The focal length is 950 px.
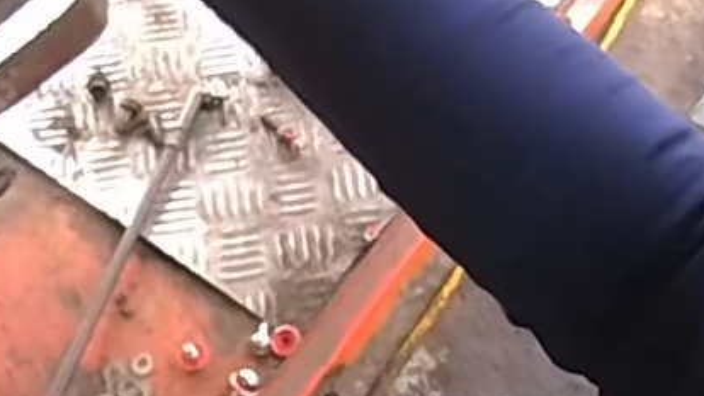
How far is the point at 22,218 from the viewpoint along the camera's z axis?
2.165 feet

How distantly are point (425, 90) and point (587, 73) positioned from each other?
5.3 centimetres

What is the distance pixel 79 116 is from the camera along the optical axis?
2.288 ft

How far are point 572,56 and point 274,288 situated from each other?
0.349m

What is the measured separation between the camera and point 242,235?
64.0 centimetres

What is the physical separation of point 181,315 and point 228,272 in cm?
4.0

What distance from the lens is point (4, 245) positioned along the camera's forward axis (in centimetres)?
64.9

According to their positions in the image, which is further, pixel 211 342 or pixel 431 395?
pixel 431 395

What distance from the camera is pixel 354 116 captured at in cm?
33.8

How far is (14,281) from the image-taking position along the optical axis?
632mm

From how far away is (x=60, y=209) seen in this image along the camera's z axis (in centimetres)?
66.0

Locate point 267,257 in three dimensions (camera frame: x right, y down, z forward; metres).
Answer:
(-0.055, 0.039, 0.630)

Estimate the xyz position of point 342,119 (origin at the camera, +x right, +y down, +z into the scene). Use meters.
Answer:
(-0.003, -0.028, 0.343)

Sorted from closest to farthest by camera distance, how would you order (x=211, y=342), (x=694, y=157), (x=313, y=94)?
(x=694, y=157) → (x=313, y=94) → (x=211, y=342)

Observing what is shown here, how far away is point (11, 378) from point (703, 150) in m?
0.459

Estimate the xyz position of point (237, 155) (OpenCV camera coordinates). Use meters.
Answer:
(-0.080, -0.030, 0.671)

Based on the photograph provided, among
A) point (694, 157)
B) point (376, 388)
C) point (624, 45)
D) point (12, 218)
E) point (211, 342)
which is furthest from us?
point (624, 45)

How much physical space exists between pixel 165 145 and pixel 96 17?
26.4cm

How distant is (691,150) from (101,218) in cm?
45.0

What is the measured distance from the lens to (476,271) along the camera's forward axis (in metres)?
0.338

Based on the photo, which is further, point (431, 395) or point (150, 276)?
point (431, 395)

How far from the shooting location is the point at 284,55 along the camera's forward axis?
1.124 ft

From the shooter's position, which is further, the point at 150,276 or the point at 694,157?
the point at 150,276
